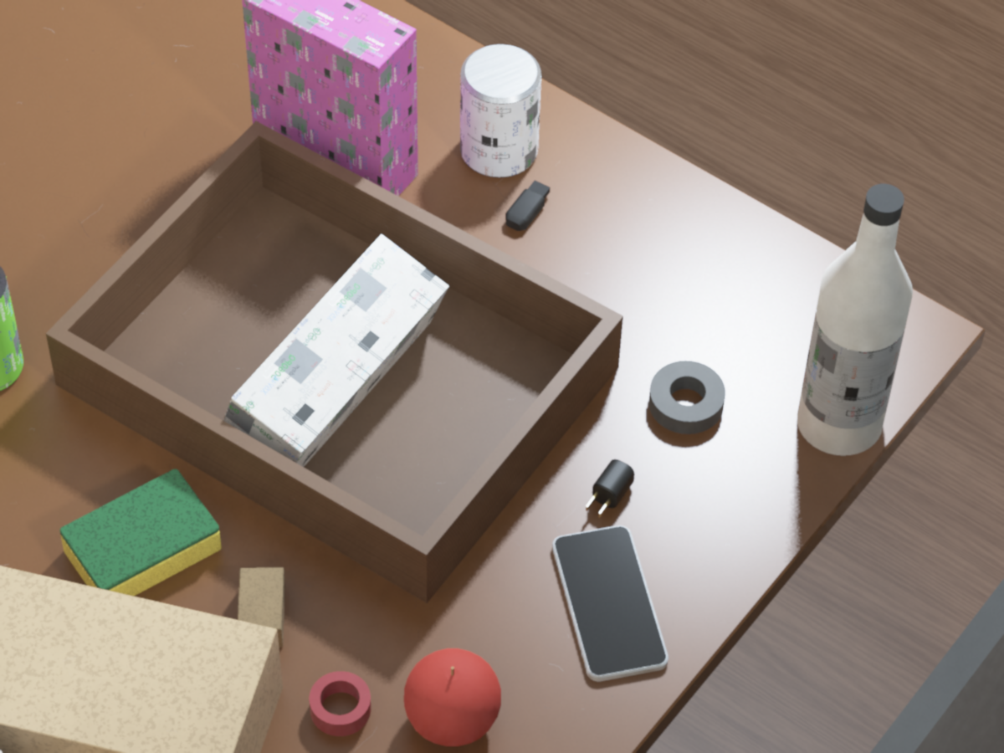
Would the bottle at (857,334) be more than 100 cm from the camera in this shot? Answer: Yes
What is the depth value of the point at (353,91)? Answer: The camera depth at the point at (353,91) is 237 cm.
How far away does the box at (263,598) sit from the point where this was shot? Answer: Judging by eye, the box at (263,598) is 219 cm from the camera.
